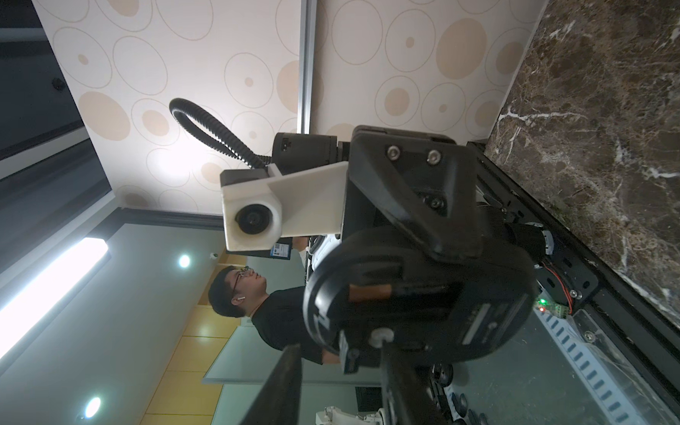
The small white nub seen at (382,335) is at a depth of 3.9 in.
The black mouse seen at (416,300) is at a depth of 3.9 in.
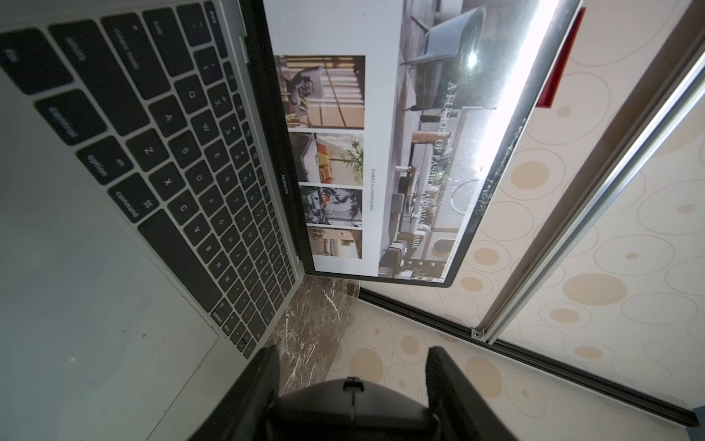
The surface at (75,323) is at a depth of 4.7 in.
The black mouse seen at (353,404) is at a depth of 2.9 in.
